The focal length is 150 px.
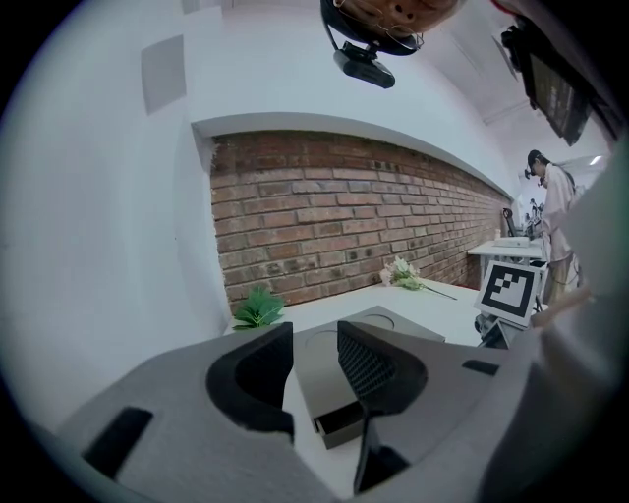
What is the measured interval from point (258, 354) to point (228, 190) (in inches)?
22.50

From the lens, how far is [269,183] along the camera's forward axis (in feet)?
1.69

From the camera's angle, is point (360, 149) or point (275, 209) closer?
point (275, 209)

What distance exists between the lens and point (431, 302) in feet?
1.27

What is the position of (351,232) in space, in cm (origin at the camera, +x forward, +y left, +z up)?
(60.6, -15.2, 7.5)

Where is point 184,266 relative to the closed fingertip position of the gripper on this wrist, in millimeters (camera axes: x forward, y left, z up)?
(178, 323, 14)

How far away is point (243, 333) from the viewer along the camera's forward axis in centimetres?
7.5

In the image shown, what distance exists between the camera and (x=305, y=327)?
1.263ft

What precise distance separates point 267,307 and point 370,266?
0.45 meters

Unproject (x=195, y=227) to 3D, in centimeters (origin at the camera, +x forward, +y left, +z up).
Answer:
(35.6, 34.6, 6.6)

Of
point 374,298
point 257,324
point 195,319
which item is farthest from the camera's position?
point 374,298

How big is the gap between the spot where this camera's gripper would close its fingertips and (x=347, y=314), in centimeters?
35.7

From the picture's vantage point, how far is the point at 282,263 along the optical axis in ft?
1.74

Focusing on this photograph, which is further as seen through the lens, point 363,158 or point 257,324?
point 363,158

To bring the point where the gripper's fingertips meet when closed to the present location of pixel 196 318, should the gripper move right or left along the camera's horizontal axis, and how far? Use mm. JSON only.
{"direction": "left", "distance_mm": 302}

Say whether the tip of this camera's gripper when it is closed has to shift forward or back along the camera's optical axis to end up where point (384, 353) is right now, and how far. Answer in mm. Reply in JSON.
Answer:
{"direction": "back", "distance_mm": 56}

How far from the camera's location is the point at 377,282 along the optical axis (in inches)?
25.35

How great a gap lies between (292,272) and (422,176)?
937mm

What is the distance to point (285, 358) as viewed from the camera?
0.08 metres

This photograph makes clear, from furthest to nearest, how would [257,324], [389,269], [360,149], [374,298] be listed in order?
[360,149] → [389,269] → [374,298] → [257,324]

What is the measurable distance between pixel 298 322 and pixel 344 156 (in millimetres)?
688

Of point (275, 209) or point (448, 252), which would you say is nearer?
point (275, 209)

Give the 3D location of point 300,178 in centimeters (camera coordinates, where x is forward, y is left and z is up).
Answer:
(54.5, 5.8, 28.3)

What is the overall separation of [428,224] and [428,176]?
33.1 cm

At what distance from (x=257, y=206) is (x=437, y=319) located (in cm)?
65.7

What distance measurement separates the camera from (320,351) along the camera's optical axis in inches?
8.91

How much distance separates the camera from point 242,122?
0.38m
